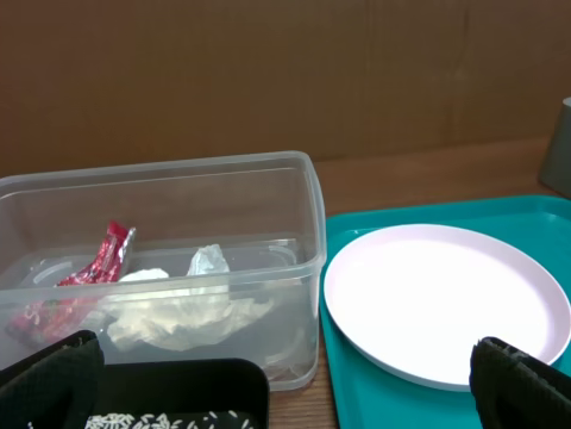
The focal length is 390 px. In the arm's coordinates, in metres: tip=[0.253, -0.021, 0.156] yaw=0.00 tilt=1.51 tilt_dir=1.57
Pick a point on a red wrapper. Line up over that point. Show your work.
Red wrapper: at (45, 323)
Going straight down, the gripper lands: below the image
Offset right in the image ≈ -0.156 m
Offset up in the image ≈ 0.107 m
Image right, in the arm's axes = (cos(yaw), sin(yaw)) = (cos(0.00), sin(0.00)) = (1.000, 0.000)
Image up, in the arm's axes = (-sin(yaw), cos(yaw)) = (0.000, 1.000)
Move = offset right × image right + offset up × image up = -0.156 × (1.000, 0.000) + 0.107 × (0.000, 1.000) = (-0.156, 0.107) m
New position = tip + move = (0.253, -0.021) + (-0.156, 0.107) = (0.097, 0.086) m
Length of the move = √((-0.156)² + 0.107²) = 0.189 m
Lined up before the move (within 0.02 m)? 0.189 ≥ 0.02, so no
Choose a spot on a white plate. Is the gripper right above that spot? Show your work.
White plate: at (434, 287)
Going straight down, the gripper lands: below the image
Offset right in the image ≈ 0.119 m
Offset up in the image ≈ 0.198 m
Image right, in the arm's axes = (cos(yaw), sin(yaw)) = (cos(0.00), sin(0.00)) = (1.000, 0.000)
Image up, in the arm's axes = (-sin(yaw), cos(yaw)) = (0.000, 1.000)
Move = offset right × image right + offset up × image up = 0.119 × (1.000, 0.000) + 0.198 × (0.000, 1.000) = (0.119, 0.198) m
New position = tip + move = (0.253, -0.021) + (0.119, 0.198) = (0.372, 0.177) m
Length of the move = √(0.119² + 0.198²) = 0.231 m
Lined up (within 0.02 m)? 0.231 ≥ 0.02, so no
